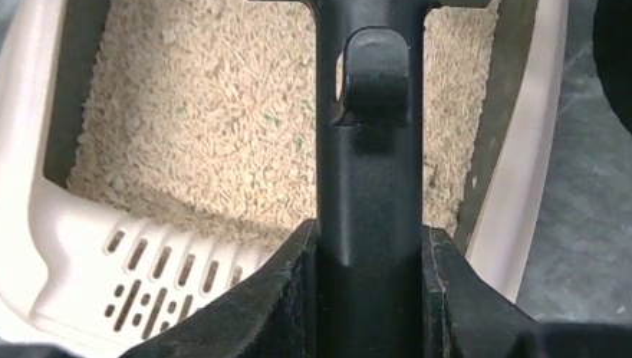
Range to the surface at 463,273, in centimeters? 10.7 centimeters
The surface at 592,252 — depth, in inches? 15.8 inches
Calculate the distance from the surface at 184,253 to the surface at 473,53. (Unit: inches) 8.5 inches
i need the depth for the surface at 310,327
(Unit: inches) 4.7 inches
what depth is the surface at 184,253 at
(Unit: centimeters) 32.1 centimeters
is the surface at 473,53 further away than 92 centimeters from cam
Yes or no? No
